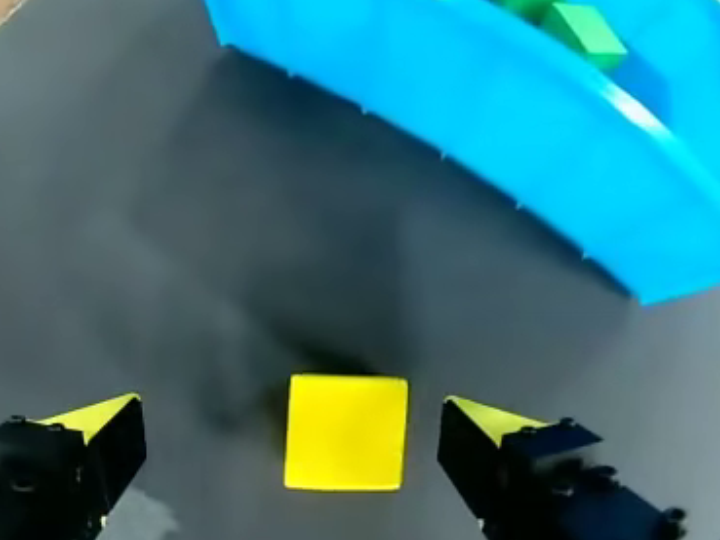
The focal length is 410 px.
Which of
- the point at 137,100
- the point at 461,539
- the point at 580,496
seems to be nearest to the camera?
the point at 580,496

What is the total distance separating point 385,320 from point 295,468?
0.195 feet

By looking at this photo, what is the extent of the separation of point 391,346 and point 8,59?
0.26 meters

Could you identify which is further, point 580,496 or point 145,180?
point 145,180

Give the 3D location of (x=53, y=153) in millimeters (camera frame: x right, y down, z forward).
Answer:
(-133, -52, 139)

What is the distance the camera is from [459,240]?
0.15 metres

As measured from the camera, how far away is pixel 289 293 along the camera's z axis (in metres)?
0.14

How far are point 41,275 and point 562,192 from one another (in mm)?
197

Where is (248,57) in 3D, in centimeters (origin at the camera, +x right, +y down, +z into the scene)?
(-4.6, -9.4, 15.9)

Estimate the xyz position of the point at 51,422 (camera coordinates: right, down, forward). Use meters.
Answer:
(-0.069, 0.037, 0.070)

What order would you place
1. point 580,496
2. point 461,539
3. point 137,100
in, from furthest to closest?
point 137,100, point 461,539, point 580,496

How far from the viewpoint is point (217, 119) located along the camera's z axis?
0.15 meters

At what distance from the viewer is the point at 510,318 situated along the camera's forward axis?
0.14 metres

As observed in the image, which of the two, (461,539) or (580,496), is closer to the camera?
(580,496)

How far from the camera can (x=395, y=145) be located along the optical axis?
0.507 ft

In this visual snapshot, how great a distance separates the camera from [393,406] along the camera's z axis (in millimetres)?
103

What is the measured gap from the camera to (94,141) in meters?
0.14

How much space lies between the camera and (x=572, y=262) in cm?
15.1

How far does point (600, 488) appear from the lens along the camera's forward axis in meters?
0.06

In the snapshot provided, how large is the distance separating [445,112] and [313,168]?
2.09 inches

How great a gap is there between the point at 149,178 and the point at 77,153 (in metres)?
0.04

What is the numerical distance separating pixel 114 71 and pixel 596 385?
0.25 m
